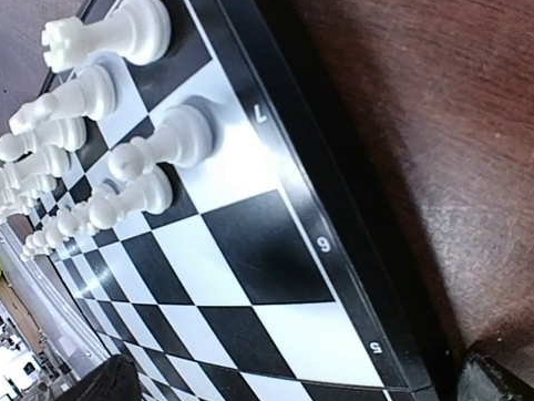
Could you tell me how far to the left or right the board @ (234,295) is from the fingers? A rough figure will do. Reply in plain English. 2 cm to the left to line up with the board @ (234,295).
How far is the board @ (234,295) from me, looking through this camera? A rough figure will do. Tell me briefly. About 12 cm from the camera.
